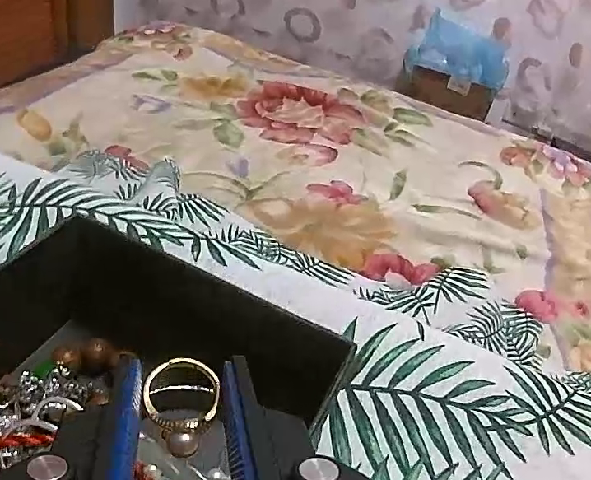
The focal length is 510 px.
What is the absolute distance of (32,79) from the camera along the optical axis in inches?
38.20

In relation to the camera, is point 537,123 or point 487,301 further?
point 537,123

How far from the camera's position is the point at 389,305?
2.096 feet

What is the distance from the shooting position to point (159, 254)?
0.186 m

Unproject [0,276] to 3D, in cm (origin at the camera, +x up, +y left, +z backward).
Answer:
(-1.4, 11.0, -16.7)

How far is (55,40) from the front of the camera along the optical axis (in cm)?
114.8

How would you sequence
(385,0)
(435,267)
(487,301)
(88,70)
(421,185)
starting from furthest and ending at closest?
(385,0)
(88,70)
(421,185)
(435,267)
(487,301)

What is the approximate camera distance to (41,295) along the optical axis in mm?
193

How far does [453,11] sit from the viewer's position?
173.0 centimetres

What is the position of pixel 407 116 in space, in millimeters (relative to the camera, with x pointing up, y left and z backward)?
(289, -275, -1168)

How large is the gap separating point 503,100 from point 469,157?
3.105 feet

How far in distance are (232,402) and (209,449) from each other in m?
0.097

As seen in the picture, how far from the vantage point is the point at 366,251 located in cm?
75.0

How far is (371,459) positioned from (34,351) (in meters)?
0.153

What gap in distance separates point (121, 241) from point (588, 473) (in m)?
0.242

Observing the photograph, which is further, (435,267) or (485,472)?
(435,267)

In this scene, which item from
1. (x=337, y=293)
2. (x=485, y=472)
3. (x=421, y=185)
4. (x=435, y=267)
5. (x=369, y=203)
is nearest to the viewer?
(x=485, y=472)

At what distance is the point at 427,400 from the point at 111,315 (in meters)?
0.148

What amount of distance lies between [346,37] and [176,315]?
1.929 m

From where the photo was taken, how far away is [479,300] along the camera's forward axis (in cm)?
61.7

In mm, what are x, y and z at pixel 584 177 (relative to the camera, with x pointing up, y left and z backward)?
(151, -727, -1103)

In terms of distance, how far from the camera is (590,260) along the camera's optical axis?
0.861 m
